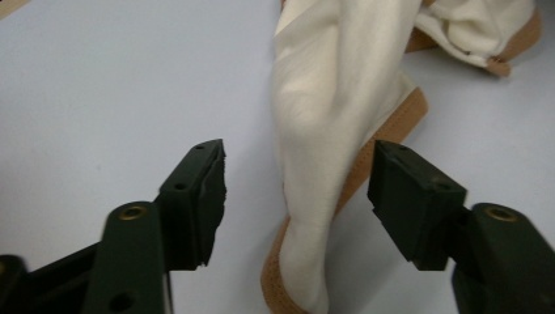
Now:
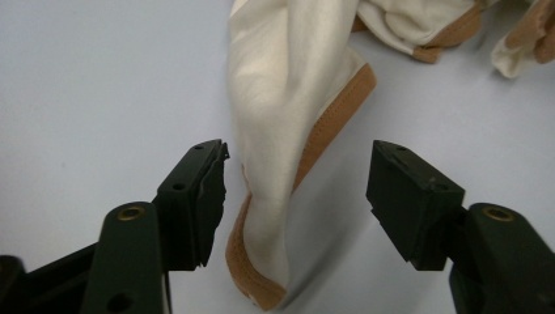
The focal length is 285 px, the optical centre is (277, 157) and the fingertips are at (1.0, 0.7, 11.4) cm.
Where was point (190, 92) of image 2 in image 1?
[230, 103]
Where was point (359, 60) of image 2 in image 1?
[409, 84]
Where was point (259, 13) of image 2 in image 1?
[306, 31]
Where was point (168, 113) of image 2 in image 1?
[206, 122]
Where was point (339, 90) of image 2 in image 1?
[389, 114]
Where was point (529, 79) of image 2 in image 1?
out of view
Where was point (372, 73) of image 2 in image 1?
[423, 98]
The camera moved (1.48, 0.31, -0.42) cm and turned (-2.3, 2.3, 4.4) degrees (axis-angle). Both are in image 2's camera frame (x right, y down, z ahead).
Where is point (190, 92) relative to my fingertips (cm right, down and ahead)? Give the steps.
In image 1: (230, 103)
Lens distortion: small
With the camera's turn undone = (230, 103) rotated by (2.3, -2.3, -4.4) degrees = (213, 95)
Disparity in x = 213 - 190 = 23 px
Pixels from centre = 213 - 277 = -64 px
Depth = (focal length * move right - pixels from centre * move ahead) / disparity = (285 * 1.48 - (-64) * (-0.42)) / 23 = (421.8 - 26.88) / 23 = 394.92 / 23 = 17.2 cm
Right of the camera = (x - centre x) * depth / focal length = (190 - 277) * 17.2 / 285 = -5.3 cm
Down from the camera = (y - centre y) * depth / focal length = (92 - 157) * 17.2 / 285 = -3.9 cm
From the fingertips = (right, down, depth) - fingertips = (-5.3, -3.9, 17.2) - (1.0, 0.7, 11.4) = (-6.3, -4.6, 5.8) cm
Is that point where the fingertips would close? no
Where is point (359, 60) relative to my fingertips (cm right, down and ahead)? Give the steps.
In image 1: (409, 84)
Lens distortion: small
With the camera's turn undone = (409, 84) rotated by (2.3, -2.3, -4.4) degrees = (390, 64)
Disparity in x = 390 - 359 = 31 px
Pixels from centre = 390 - 277 = 113 px
Depth = (focal length * move right - pixels from centre * move ahead) / disparity = (285 * 1.48 - 113 * (-0.42)) / 31 = (421.8 - (-47.46)) / 31 = 469.26 / 31 = 15.1 cm
Right of the camera = (x - centre x) * depth / focal length = (359 - 277) * 15.1 / 285 = 4.3 cm
Down from the camera = (y - centre y) * depth / focal length = (60 - 157) * 15.1 / 285 = -5.1 cm
From the fingertips = (right, down, depth) - fingertips = (4.3, -5.1, 15.1) - (1.0, 0.7, 11.4) = (3.3, -5.8, 3.7) cm
Is that point where the fingertips would close? no
